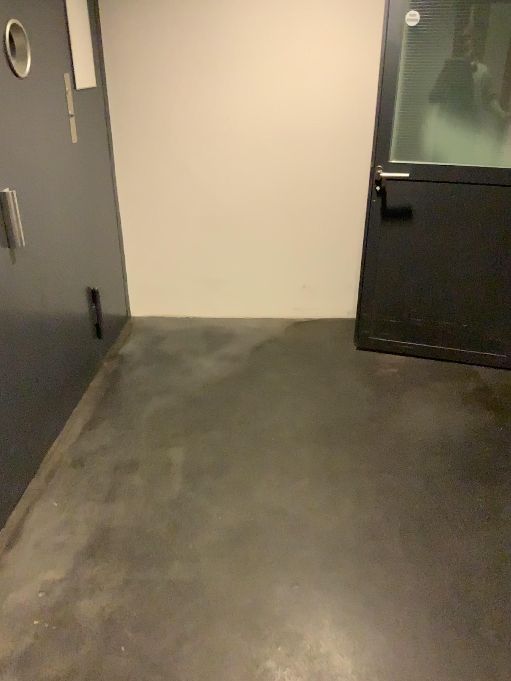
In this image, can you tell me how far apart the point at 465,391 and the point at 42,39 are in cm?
247

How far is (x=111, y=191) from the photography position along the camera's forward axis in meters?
3.34

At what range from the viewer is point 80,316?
2756 millimetres

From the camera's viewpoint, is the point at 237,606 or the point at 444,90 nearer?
the point at 237,606

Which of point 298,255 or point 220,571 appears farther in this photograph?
point 298,255

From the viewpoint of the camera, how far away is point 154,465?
2.35 m

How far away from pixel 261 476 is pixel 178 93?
2.14 m

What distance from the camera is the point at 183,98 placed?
3.16 metres

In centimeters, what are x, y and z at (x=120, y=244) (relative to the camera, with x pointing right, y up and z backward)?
(-83, 54, -349)

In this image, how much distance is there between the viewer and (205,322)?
12.0 feet

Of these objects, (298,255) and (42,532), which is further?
(298,255)

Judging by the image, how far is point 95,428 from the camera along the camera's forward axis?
102 inches

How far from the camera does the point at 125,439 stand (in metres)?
2.52

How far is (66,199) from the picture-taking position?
8.38 feet

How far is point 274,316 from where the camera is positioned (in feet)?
12.1

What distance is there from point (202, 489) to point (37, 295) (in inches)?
39.7

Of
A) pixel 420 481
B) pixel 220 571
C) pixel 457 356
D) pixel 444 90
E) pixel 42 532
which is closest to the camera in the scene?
pixel 220 571

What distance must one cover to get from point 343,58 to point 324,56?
0.10 meters

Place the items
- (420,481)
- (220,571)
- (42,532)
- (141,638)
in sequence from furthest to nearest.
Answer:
(420,481) > (42,532) > (220,571) > (141,638)

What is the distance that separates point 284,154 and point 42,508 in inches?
88.9

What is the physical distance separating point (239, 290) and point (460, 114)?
5.38 feet

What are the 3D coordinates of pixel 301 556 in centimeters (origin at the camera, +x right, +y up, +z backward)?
(16, -75, -191)

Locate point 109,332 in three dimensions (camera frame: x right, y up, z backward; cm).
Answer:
(-84, 0, -329)
